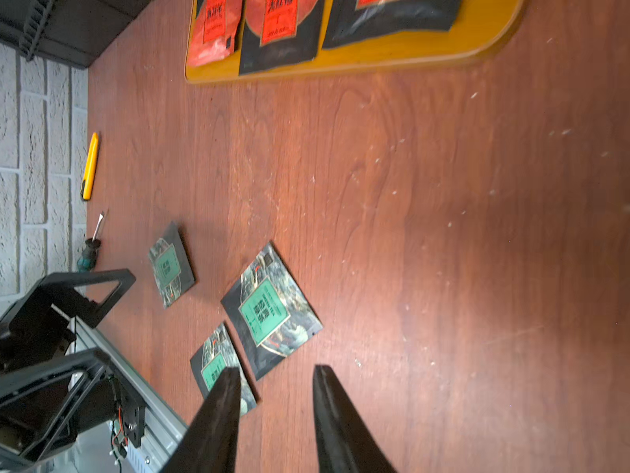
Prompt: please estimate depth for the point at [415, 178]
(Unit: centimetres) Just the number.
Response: 16.5

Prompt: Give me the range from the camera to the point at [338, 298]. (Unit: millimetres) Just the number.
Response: 195

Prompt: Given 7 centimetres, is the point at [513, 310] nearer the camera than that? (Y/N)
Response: N.

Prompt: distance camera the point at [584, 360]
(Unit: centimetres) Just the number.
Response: 13.3

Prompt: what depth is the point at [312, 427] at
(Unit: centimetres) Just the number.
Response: 21.1

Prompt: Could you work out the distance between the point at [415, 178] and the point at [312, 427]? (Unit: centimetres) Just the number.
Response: 18.7

